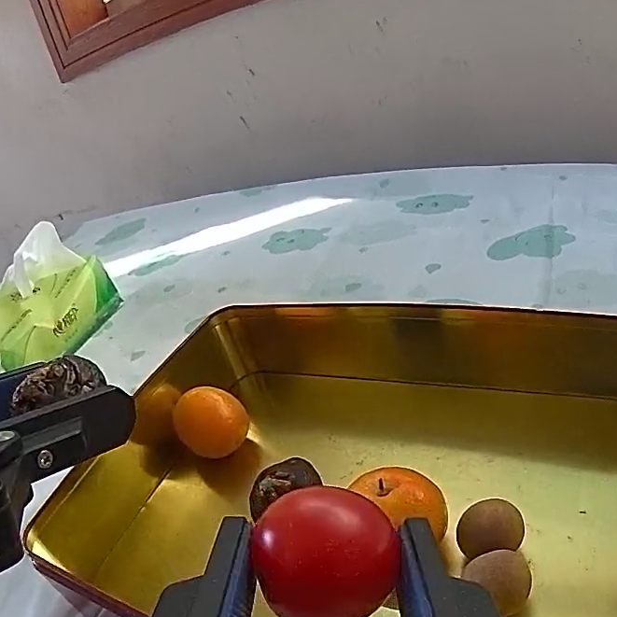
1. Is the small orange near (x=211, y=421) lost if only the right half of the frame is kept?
yes
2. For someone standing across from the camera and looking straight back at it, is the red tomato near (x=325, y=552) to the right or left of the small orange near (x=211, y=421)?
left
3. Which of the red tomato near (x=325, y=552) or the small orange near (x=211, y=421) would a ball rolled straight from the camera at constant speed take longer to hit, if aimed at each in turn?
the small orange
